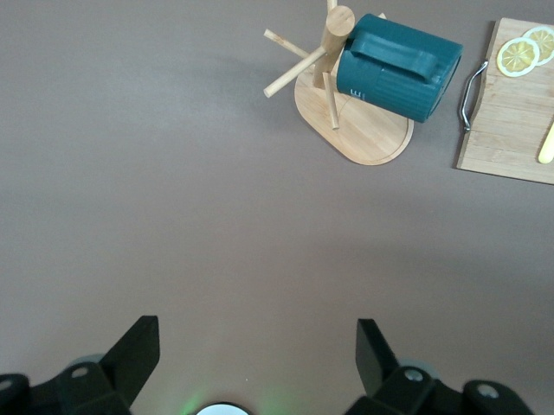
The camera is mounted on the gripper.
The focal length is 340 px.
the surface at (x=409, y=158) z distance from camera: 58.7 centimeters
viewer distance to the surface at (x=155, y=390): 71.1 centimeters
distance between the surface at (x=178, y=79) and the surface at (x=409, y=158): 42.6 centimeters
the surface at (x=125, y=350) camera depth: 12.0 centimeters
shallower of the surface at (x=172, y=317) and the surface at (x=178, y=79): the surface at (x=178, y=79)
